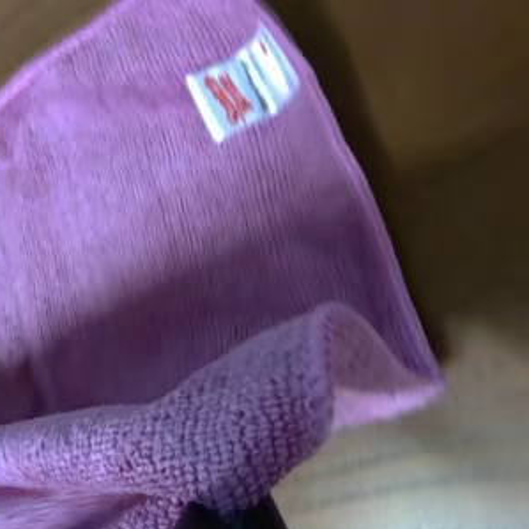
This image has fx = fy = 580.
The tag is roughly 21 mm across.
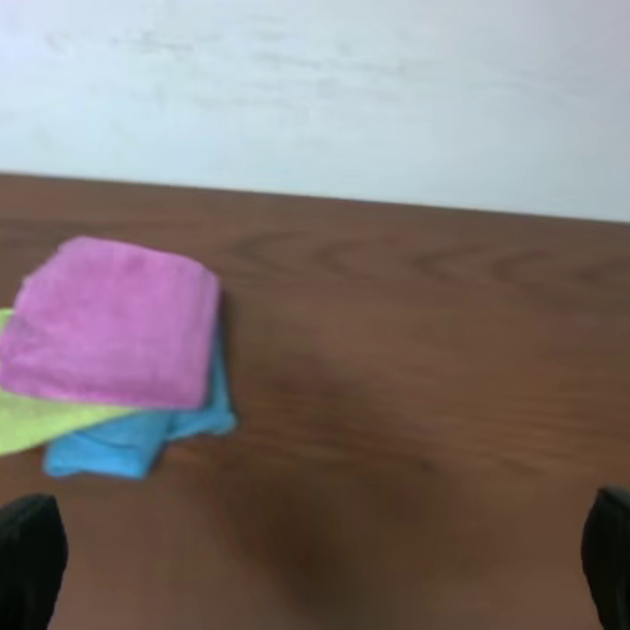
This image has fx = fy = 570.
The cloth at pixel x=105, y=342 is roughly 146 mm across.
